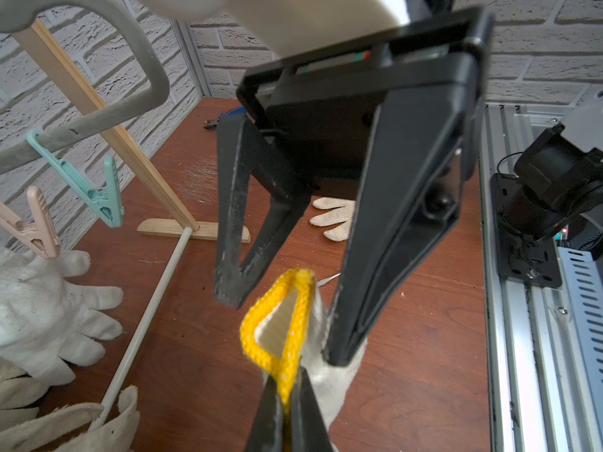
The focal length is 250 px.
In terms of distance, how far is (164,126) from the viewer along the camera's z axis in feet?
2.20

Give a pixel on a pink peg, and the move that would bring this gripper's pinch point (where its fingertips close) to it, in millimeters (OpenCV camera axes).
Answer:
(22, 223), offset (-212, -55, 92)

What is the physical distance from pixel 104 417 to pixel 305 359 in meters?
0.38

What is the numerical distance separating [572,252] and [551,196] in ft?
0.45

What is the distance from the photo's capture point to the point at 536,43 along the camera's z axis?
0.52 metres

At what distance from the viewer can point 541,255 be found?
0.39 m

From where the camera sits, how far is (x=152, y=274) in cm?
42.7

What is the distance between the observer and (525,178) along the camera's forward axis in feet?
1.15

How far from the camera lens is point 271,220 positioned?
140 millimetres

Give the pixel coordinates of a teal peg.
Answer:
(103, 192)

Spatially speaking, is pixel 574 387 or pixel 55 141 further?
pixel 574 387

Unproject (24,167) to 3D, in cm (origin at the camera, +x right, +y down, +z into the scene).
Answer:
(-47.8, -9.6, 41.4)

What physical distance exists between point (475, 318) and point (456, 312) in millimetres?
23

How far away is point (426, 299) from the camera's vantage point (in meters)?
0.37

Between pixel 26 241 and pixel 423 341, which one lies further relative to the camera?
pixel 423 341

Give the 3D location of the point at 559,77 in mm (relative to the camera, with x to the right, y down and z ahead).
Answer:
(516, -279, 546)

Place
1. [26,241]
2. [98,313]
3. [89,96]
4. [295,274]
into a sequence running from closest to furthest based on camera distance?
[295,274] < [26,241] < [89,96] < [98,313]

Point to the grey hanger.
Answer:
[108,113]

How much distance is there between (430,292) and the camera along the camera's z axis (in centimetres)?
37.7

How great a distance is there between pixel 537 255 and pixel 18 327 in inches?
25.45
